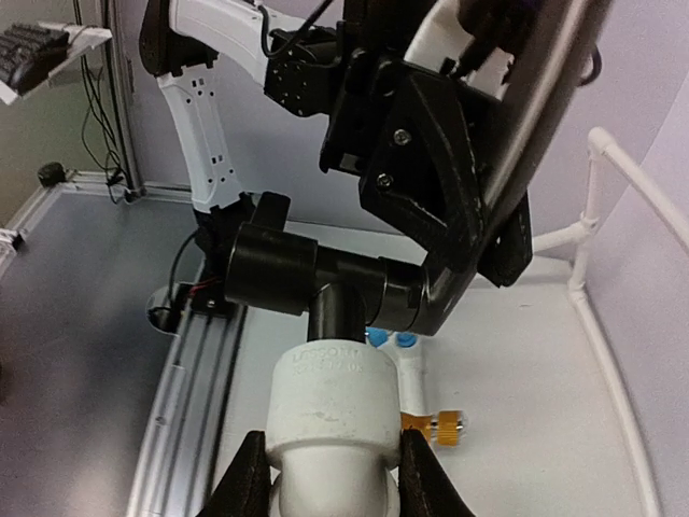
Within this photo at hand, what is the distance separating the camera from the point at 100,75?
0.54 metres

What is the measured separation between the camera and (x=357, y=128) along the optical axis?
163mm

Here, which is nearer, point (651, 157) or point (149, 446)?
point (149, 446)

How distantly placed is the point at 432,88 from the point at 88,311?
1.982 ft

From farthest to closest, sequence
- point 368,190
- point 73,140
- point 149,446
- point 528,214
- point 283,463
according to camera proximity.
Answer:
point 73,140, point 149,446, point 368,190, point 528,214, point 283,463

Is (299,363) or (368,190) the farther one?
(368,190)

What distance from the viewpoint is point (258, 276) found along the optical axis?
119mm

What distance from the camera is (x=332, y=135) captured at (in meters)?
0.17

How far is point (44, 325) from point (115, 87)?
43.2cm

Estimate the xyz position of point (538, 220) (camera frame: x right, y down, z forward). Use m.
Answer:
(0.448, -0.087, 0.736)

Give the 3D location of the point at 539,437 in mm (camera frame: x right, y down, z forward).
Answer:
(315, 276, 470)

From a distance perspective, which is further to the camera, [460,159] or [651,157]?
[651,157]

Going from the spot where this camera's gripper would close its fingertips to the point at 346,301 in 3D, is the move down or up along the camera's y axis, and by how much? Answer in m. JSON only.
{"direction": "up", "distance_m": 0.038}

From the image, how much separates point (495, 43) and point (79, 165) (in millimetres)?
944

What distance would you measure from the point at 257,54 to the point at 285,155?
0.39m

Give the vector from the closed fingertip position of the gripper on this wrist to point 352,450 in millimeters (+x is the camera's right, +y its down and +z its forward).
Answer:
(1, -8, -17)

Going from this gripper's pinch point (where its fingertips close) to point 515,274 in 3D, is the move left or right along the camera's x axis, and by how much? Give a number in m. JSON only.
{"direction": "right", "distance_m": 0.053}

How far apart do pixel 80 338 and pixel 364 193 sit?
0.54 m

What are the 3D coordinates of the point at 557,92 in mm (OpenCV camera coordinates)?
(62, -47, 84)

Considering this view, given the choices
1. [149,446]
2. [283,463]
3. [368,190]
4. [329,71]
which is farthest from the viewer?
[149,446]

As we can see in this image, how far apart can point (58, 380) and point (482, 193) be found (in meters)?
0.59

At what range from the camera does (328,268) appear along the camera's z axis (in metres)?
0.12

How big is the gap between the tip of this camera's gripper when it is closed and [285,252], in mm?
63

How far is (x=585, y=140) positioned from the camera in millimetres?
590

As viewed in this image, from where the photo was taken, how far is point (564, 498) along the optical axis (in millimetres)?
399

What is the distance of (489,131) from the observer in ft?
0.35

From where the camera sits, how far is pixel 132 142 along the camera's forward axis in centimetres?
64.1
